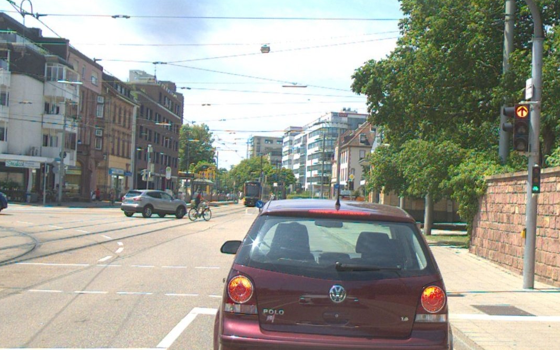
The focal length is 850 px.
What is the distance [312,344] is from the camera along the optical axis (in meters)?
5.24

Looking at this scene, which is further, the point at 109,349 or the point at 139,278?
the point at 139,278

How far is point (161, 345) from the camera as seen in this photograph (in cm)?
833

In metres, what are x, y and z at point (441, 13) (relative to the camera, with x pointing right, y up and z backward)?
(4.55, 4.33, -23.91)

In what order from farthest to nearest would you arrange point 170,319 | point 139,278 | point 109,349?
point 139,278 > point 170,319 > point 109,349

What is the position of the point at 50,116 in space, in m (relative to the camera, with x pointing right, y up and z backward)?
(-20.28, 4.90, -76.95)

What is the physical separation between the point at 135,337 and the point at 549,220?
9.90 metres

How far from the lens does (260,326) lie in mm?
5402

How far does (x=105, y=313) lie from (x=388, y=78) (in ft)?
57.7

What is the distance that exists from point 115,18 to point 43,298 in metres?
10.8

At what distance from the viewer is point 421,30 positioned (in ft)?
89.8

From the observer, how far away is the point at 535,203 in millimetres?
17129

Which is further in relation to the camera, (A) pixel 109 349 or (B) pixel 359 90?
(B) pixel 359 90

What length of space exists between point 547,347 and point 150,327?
4266 millimetres

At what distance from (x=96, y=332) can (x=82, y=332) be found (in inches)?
5.5

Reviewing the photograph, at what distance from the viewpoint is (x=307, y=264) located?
6.76 m

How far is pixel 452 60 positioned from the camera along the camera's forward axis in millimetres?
25435

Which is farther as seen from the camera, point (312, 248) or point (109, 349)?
point (109, 349)

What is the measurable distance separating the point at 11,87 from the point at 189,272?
60.0 metres

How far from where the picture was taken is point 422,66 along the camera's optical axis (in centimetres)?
2563

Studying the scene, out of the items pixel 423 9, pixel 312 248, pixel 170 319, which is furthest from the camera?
pixel 423 9

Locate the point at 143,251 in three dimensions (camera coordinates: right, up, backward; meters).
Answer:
(-3.50, -1.89, -22.09)

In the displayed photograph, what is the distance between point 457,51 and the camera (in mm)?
24675
